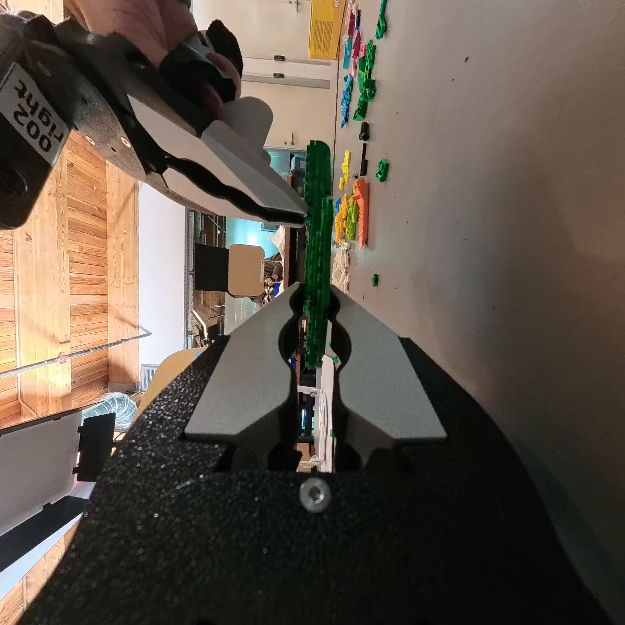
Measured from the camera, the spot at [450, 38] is 128 millimetres away.
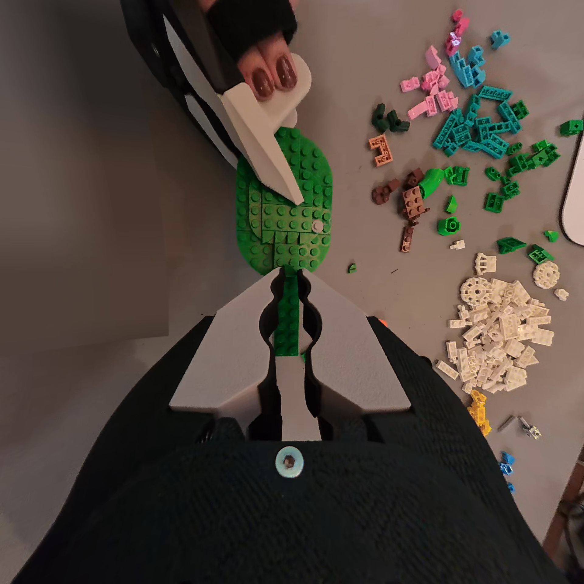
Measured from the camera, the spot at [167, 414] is 63 millimetres away.
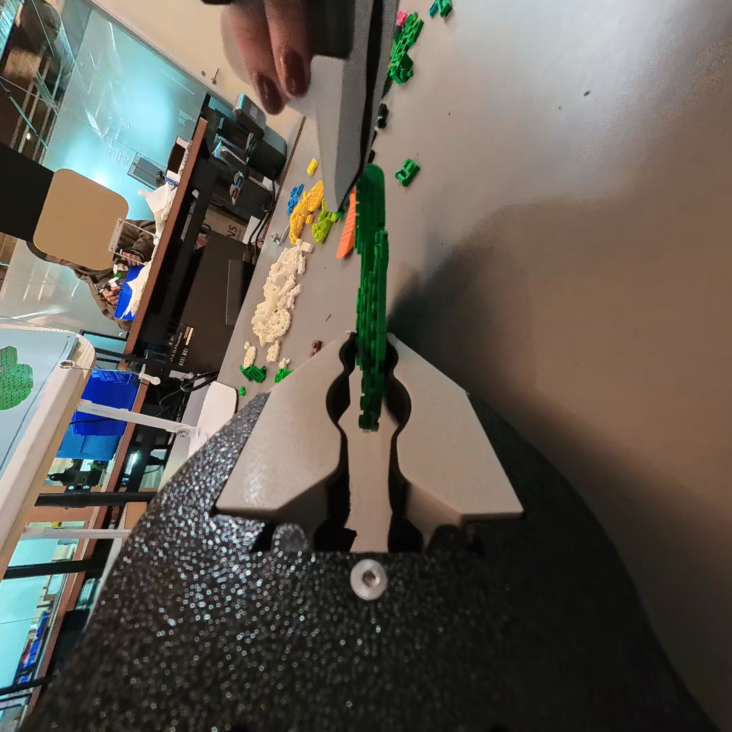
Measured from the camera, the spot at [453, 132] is 180 millimetres away.
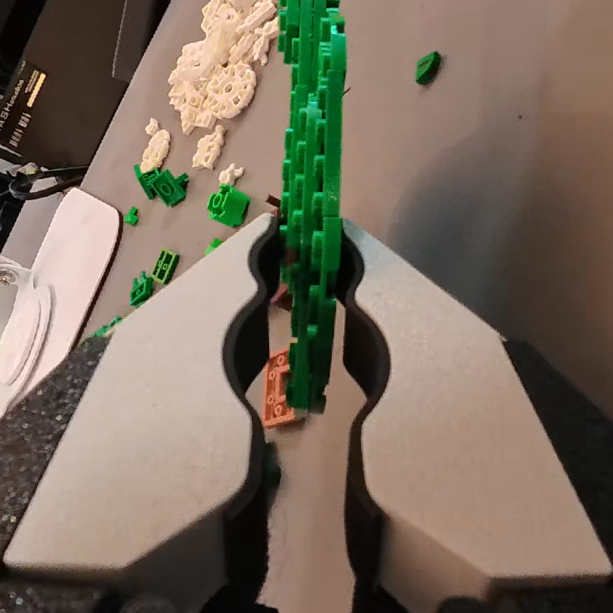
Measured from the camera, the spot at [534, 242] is 141 millimetres away.
